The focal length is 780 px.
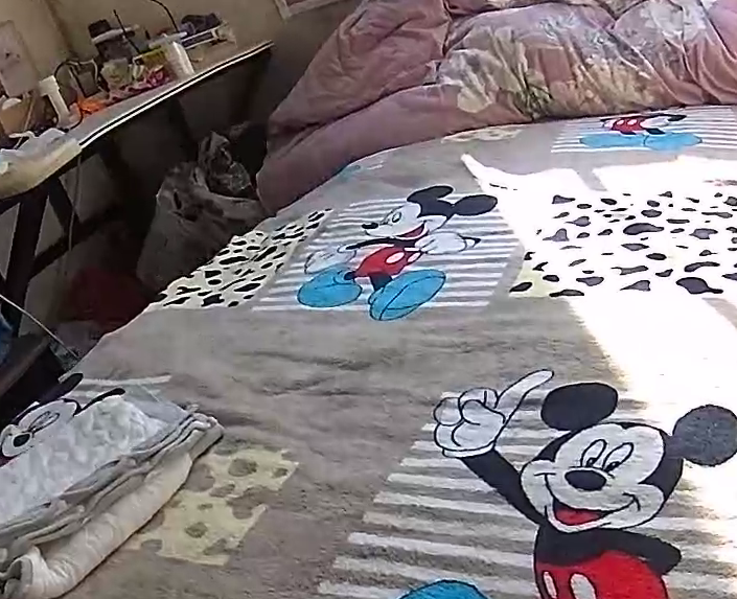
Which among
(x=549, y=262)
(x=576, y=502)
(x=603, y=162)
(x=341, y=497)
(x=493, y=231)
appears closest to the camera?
(x=576, y=502)

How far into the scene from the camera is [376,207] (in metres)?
1.14

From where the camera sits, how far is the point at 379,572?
484 millimetres

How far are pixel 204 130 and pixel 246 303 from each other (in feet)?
3.98

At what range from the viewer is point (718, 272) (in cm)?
73.3

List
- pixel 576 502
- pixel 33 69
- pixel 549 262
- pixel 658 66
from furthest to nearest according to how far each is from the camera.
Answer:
pixel 33 69
pixel 658 66
pixel 549 262
pixel 576 502

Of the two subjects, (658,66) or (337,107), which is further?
(337,107)

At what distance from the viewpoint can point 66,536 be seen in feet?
1.85

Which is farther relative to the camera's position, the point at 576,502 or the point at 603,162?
the point at 603,162

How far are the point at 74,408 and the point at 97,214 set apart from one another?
142.1cm

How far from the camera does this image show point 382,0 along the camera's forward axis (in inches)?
62.61

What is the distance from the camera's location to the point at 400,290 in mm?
871

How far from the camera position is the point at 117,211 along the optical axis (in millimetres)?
2161

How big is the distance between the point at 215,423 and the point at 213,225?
111.2 cm

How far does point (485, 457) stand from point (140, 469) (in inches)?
11.03

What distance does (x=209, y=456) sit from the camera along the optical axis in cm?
65.4

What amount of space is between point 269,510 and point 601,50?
3.549ft

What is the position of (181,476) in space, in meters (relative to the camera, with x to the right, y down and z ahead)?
(-0.157, 0.148, 0.634)

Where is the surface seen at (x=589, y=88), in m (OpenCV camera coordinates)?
(0.392, -0.374, 1.298)

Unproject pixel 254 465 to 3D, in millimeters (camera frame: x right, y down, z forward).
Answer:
(-92, 135, 624)

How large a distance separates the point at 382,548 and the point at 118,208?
73.18 inches

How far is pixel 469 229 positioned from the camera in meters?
0.99

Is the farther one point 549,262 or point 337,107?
point 337,107
